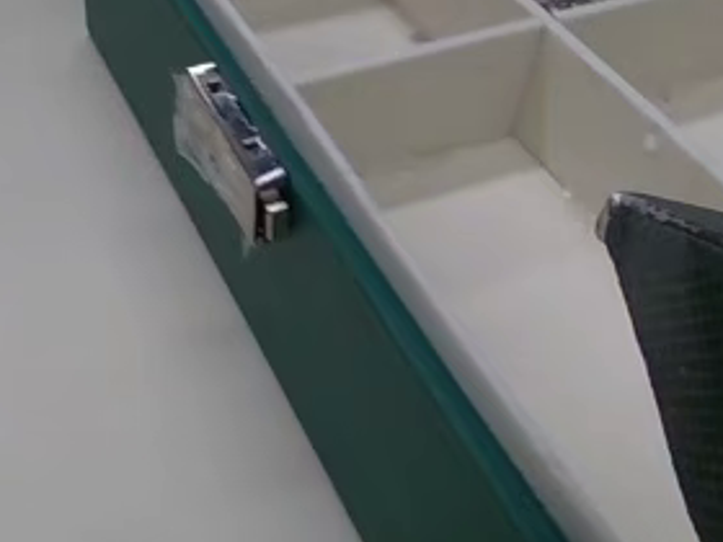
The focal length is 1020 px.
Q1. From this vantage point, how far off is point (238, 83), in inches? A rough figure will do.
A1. about 7 inches

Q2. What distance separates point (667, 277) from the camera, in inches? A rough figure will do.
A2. about 4 inches

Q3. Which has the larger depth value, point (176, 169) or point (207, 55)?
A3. point (176, 169)

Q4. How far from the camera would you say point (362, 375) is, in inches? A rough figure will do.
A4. about 6 inches

